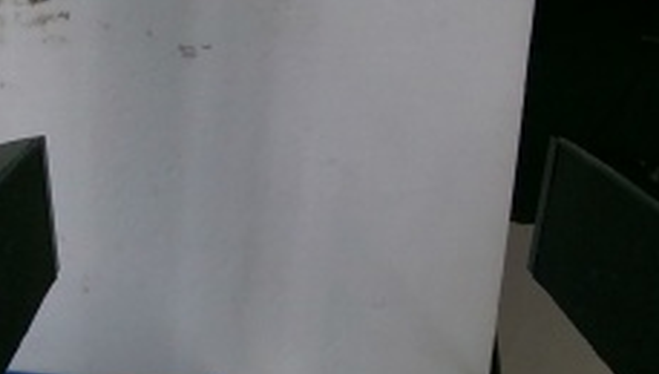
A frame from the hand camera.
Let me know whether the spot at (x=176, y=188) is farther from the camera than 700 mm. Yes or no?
no

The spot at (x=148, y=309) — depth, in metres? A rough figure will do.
0.34 m

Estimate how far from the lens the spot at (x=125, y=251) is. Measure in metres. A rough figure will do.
0.33 m

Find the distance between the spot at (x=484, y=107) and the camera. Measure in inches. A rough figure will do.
12 in

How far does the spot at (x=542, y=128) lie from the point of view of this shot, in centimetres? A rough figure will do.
43 cm

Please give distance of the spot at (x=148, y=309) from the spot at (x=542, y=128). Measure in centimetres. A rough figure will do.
28 cm

